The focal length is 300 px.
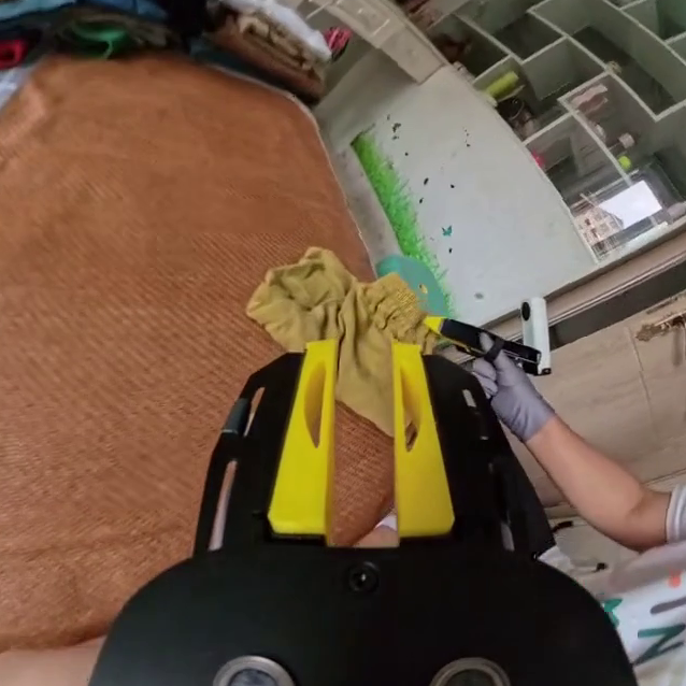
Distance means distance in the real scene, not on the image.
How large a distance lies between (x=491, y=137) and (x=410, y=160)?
27.99 inches

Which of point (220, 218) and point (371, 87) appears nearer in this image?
point (220, 218)

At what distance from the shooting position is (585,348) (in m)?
1.235

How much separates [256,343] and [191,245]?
24.3 centimetres

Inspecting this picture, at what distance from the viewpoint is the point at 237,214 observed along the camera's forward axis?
2.189 feet

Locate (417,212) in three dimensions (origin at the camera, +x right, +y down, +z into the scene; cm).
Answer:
(57.6, -103.2, 221.5)

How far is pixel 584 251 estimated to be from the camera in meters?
1.414

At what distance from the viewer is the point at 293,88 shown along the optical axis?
0.979m

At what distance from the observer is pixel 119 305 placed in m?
0.425

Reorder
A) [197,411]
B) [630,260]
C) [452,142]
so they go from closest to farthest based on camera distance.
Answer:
1. [197,411]
2. [630,260]
3. [452,142]

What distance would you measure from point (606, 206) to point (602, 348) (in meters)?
1.009

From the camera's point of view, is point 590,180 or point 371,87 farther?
point 371,87

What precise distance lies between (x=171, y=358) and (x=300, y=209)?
1.892ft

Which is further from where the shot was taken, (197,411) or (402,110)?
(402,110)

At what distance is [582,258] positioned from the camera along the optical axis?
1.431 metres

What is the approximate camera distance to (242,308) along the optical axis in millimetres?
577

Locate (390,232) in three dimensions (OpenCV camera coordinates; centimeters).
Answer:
(38.6, -91.1, 238.8)

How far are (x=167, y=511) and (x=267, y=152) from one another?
968 mm

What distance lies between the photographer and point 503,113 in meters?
1.690

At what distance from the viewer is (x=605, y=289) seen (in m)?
1.453

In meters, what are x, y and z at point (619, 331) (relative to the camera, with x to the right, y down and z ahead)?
(1.349, -0.062, 1.096)

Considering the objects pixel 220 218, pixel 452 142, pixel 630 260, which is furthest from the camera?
pixel 452 142

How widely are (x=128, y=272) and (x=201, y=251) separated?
0.158 m
